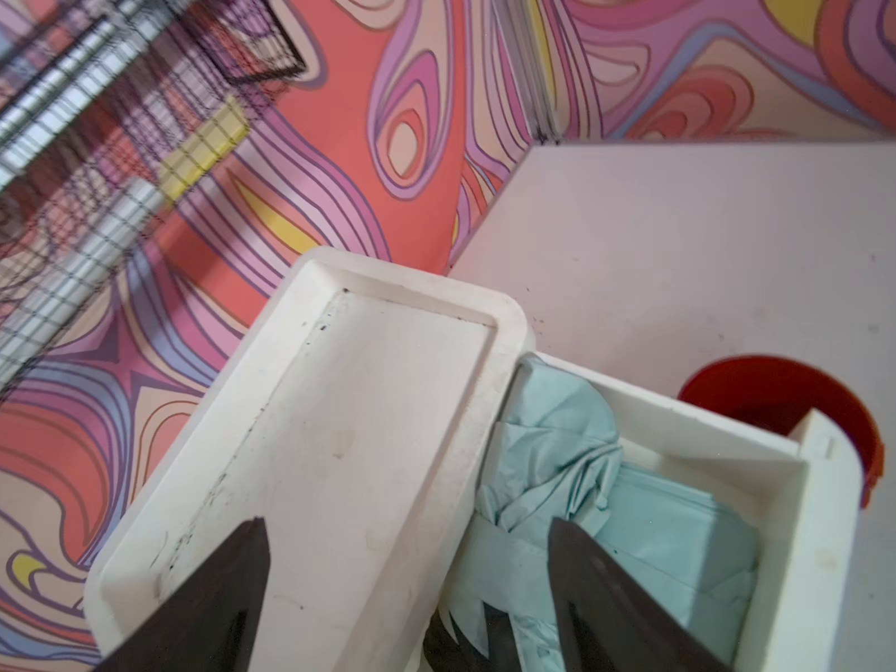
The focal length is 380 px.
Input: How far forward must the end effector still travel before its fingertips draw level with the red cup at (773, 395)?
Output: About 15.7 cm.
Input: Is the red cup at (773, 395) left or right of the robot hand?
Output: Right.
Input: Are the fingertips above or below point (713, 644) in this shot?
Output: Above.
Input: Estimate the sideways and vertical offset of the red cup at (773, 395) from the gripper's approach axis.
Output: 26.4 cm to the right, 7.3 cm down.
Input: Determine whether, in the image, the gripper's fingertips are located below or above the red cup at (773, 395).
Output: Below.
